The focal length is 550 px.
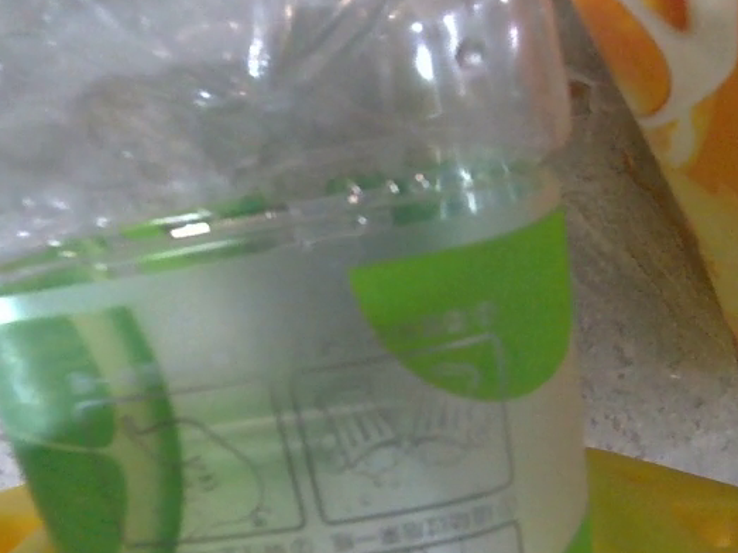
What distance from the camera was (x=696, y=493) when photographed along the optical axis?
7.5cm

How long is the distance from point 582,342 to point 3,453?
0.113 m

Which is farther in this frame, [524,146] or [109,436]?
[524,146]

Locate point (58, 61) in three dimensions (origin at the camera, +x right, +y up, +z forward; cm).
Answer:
(-4.9, 3.4, 8.5)

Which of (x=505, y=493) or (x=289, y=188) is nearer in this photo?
(x=505, y=493)

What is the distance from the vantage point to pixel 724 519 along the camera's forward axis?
0.235ft

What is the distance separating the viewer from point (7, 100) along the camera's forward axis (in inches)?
3.40

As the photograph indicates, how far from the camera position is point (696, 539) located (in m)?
0.063

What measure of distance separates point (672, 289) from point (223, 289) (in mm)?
84

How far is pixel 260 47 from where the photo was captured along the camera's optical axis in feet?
0.283

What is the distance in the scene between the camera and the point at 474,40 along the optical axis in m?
0.087

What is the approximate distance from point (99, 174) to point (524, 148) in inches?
2.80

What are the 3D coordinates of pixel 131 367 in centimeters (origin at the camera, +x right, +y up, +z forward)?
(-2.4, -0.9, 5.6)

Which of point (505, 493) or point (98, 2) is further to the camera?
point (98, 2)

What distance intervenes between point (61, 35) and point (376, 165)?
0.054 metres

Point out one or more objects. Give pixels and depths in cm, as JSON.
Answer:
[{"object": "green label", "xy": [294, 397], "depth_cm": 5.7}]

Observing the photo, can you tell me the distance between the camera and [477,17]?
0.283ft

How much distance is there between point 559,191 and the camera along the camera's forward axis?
0.093 m
